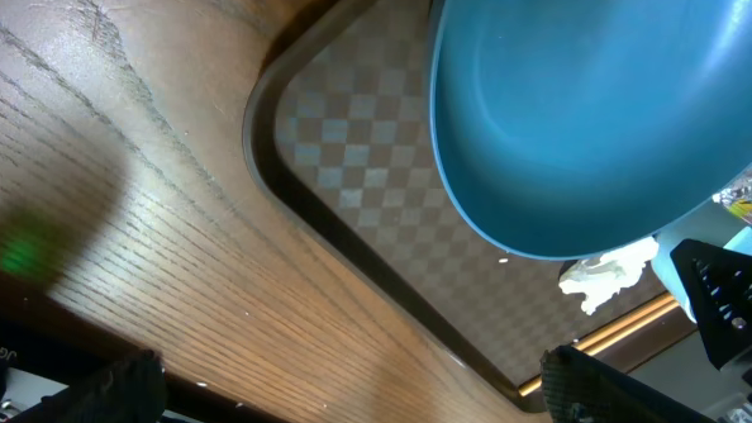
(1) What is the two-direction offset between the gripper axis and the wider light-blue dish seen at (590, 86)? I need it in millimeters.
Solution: 128 to the right, 43 up
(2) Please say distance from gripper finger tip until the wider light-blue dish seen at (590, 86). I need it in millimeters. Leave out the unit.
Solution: 207
